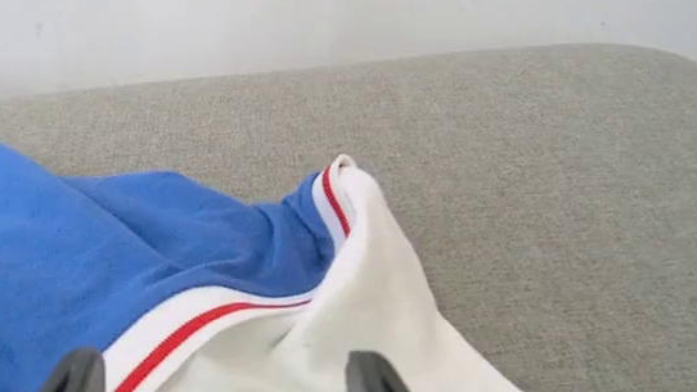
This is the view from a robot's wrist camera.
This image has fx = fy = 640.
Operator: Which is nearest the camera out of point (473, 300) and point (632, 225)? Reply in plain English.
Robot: Going with point (473, 300).
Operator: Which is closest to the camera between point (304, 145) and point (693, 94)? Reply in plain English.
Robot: point (304, 145)
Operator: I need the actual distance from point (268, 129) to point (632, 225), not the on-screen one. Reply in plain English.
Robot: It's about 18.8 cm.
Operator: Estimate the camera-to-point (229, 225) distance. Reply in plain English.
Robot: I'd say 25.1 cm.
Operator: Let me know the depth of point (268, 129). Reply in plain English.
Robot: Close to 37.4 cm.
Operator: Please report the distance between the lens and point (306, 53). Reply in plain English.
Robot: That's 55.2 cm.
